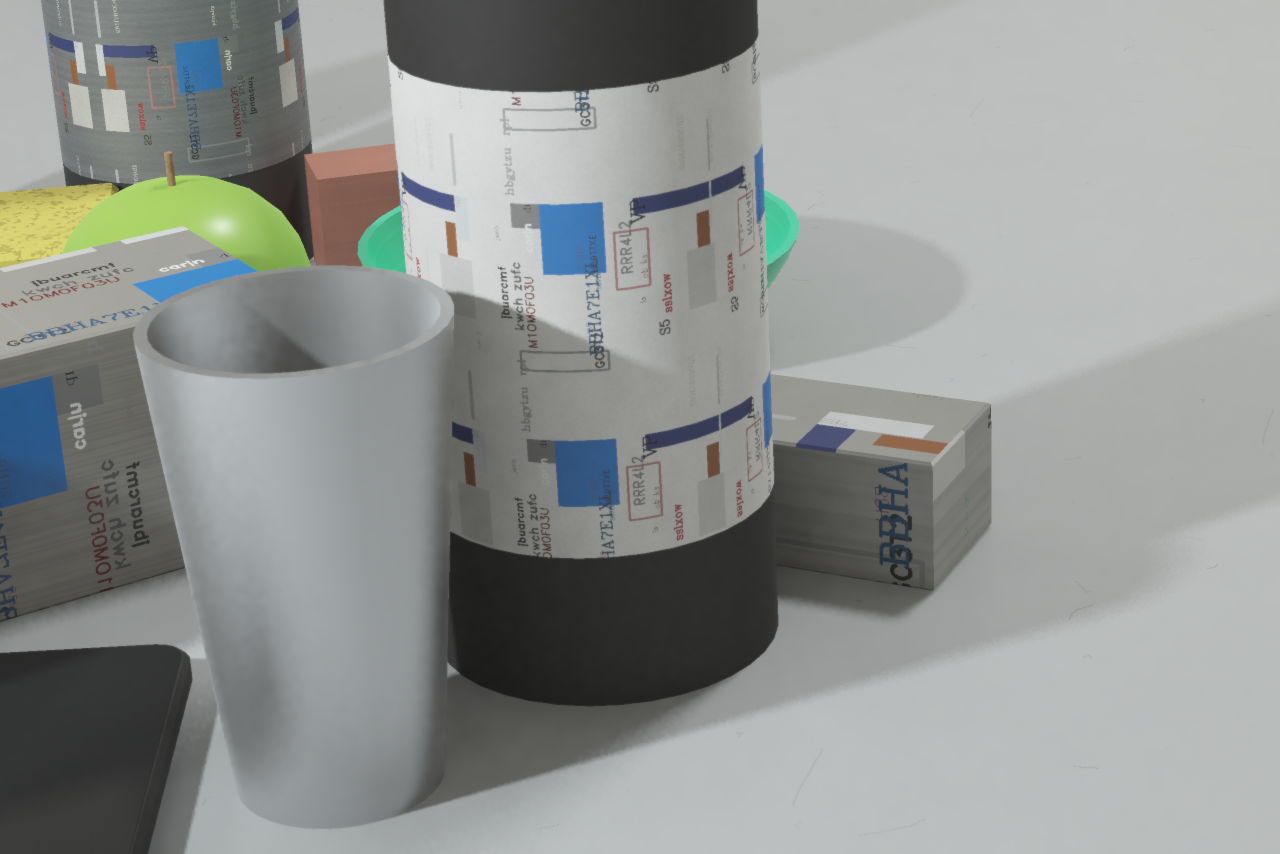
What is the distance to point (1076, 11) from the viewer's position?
4.190ft

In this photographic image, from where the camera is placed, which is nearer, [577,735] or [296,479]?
[296,479]

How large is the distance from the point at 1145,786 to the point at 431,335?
0.19 metres

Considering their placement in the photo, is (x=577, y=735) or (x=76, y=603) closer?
(x=577, y=735)

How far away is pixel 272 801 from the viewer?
0.65 meters

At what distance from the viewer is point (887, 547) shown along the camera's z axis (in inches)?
29.24

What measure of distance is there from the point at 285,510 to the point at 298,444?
1.6cm

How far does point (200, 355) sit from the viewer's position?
64.7cm

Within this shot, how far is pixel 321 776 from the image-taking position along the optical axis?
0.64 m

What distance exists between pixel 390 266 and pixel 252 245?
3.19 inches

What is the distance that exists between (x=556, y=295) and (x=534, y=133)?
39 millimetres

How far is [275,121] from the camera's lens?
0.98 m

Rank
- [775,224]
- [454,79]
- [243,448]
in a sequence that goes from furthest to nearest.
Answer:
[775,224]
[454,79]
[243,448]

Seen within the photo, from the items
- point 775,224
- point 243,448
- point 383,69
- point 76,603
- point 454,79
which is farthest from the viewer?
point 383,69

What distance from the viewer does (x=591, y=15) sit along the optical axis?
0.63 meters

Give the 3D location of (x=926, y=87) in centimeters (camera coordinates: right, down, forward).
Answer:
(11.9, -14.1, 117.6)

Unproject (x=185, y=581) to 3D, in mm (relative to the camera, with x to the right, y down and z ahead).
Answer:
(-123, 42, 770)

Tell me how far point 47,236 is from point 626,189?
1.103 feet

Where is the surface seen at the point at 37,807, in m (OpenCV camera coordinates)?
(-0.137, 0.086, 0.644)

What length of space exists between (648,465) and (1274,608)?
17.2 cm

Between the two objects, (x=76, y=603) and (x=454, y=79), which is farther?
(x=76, y=603)

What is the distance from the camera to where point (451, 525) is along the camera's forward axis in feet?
2.28

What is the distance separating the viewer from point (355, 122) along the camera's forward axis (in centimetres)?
117.0
